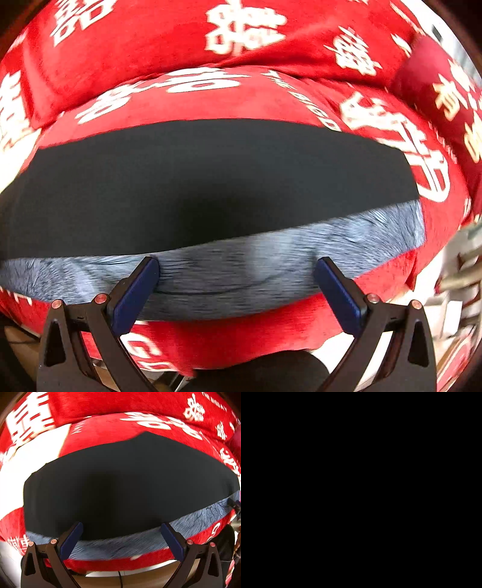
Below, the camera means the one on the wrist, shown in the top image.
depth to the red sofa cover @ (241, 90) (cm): 27
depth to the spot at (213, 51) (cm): 32
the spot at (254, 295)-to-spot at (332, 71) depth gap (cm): 23
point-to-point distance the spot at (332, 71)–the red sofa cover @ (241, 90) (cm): 30
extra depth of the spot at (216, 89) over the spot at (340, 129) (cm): 4
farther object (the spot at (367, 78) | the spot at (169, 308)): spot at (367, 78)
